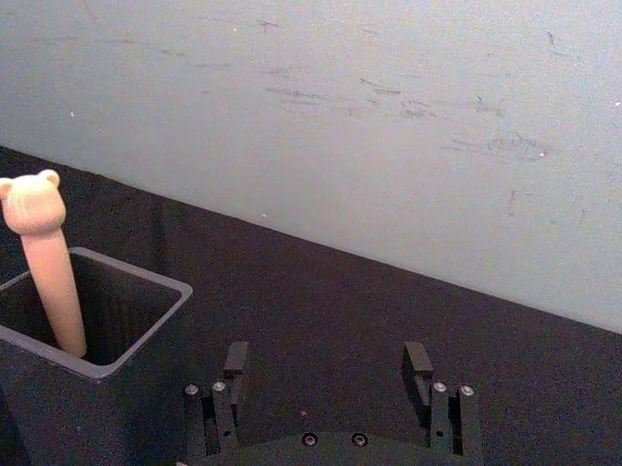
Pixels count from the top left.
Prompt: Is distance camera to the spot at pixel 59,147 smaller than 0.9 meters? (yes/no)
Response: yes

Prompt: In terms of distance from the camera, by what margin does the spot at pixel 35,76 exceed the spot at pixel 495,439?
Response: approx. 0.236 meters

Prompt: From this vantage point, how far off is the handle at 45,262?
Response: approx. 0.149 meters

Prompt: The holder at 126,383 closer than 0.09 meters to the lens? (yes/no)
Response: no

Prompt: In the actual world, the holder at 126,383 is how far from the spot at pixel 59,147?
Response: approx. 0.536 meters

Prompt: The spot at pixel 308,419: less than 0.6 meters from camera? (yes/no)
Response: yes

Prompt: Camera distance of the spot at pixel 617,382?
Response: approx. 0.317 meters

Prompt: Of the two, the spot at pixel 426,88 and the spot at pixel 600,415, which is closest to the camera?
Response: the spot at pixel 600,415

